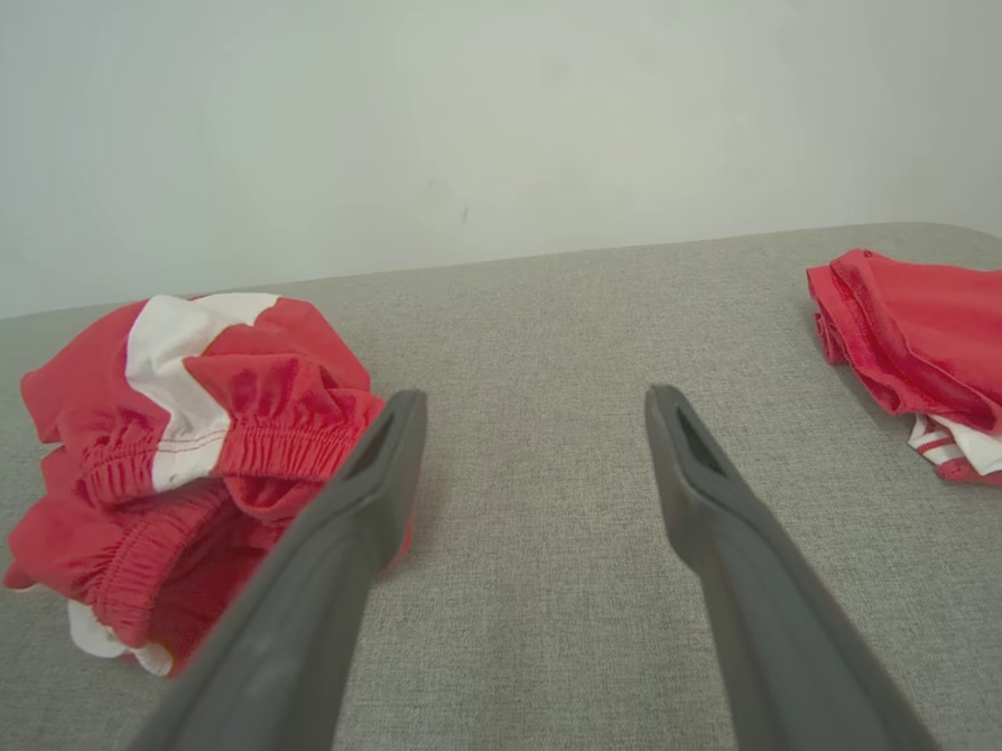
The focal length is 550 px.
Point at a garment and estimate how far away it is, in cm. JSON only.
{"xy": [203, 401], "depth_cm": 19.4}
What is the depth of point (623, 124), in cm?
57.3
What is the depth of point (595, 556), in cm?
21.5
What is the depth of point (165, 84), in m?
0.56
